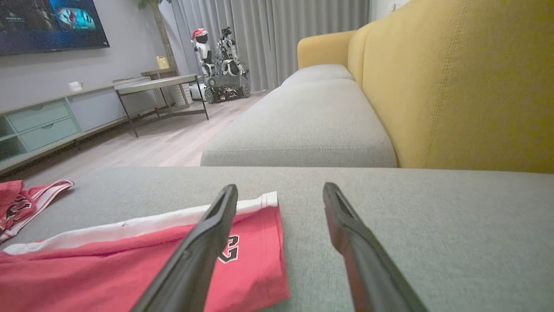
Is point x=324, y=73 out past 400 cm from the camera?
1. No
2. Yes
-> 1
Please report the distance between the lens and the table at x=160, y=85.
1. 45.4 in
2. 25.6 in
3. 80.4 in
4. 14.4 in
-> 3
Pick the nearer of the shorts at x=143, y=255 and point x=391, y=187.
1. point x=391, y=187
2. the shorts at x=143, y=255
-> 2
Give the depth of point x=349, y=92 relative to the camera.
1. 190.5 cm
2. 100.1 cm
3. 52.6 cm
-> 2
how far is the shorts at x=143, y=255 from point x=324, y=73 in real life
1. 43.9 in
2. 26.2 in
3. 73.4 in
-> 3
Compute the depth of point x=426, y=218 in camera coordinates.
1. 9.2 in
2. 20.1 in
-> 1
